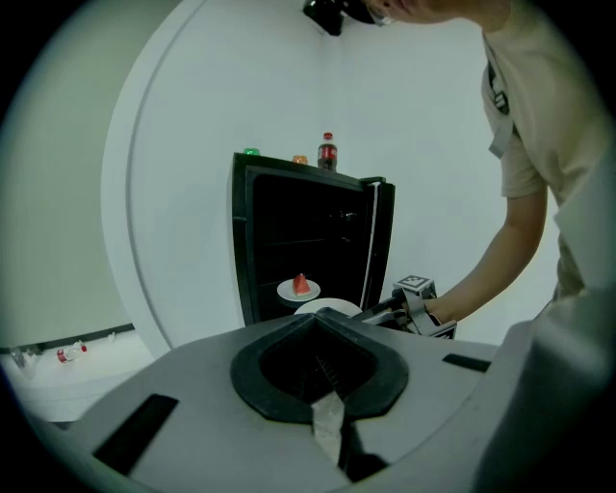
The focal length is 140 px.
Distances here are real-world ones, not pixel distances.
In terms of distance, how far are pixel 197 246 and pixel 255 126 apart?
1.803 ft

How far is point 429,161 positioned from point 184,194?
3.411 ft

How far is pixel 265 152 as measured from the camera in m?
0.569

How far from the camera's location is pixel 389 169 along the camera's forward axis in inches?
25.66

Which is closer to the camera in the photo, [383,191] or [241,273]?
[241,273]

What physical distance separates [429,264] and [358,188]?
573 millimetres

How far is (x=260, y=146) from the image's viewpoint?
21.58 inches

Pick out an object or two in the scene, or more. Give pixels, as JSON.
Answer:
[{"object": "fridge", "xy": [309, 241]}]

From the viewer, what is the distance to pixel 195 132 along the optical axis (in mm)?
356

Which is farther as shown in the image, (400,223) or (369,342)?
(400,223)

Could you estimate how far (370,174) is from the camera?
2.368 feet

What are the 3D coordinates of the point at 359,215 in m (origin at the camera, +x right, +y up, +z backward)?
(0.145, 0.089, -0.411)

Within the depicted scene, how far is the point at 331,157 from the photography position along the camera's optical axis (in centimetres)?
38.3

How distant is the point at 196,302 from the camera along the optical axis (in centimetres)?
46.4

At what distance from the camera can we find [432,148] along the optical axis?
0.500 meters

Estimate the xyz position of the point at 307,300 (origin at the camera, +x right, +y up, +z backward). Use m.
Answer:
(-0.008, -0.172, -0.433)

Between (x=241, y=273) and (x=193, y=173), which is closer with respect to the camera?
(x=241, y=273)

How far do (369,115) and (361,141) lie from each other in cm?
17.6
